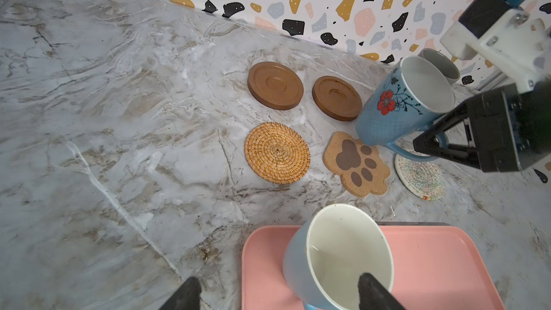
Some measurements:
**Question:** Given the floral light blue mug seen at (402, 106), is the paw coaster seen at (355, 164) down or up from it in the picture?
**Answer:** down

**Question:** How does the floral light blue mug seen at (402, 106) compare with the paw coaster seen at (355, 164) in distance from the camera? Answer farther or closer.
**Answer:** closer

**Question:** Looking at this photo, which direction (right or left) should the gripper shift to line up with the paw coaster seen at (355, 164)?
**Answer:** right

